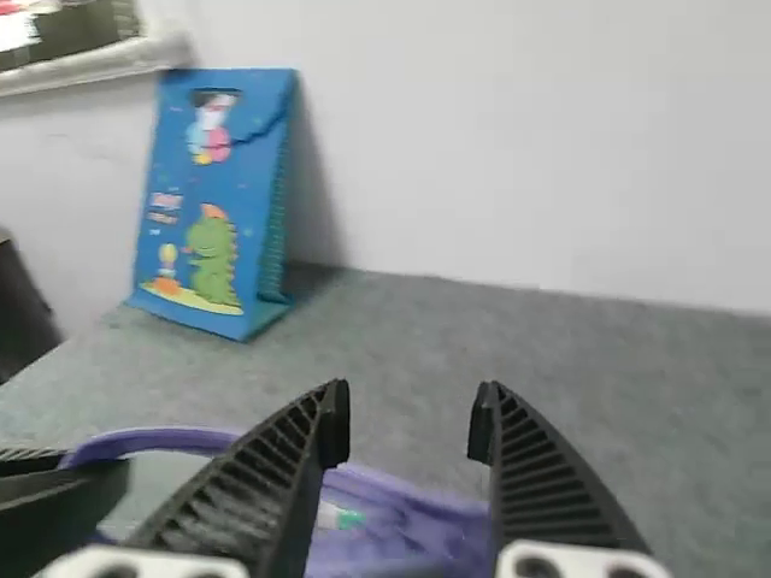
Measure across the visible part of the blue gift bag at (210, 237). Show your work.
Actual size ≈ 27.3 cm
Opposite edges: (207, 330), (218, 69)
Size in pixels = √((218 − 207)² + (330 − 69)²) = 261 px
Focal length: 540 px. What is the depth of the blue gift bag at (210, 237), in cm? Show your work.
Depth = focal length × actual size / size in pixels = 540 × 27.3 / 261 = 56.5 cm
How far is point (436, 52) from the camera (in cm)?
44.7
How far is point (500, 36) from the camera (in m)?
0.416
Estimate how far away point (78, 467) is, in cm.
16.8
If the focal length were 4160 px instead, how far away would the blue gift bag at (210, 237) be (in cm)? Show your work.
Depth = focal length × actual size / size in pixels = 4160 × 27.3 / 261 = 435.1 cm
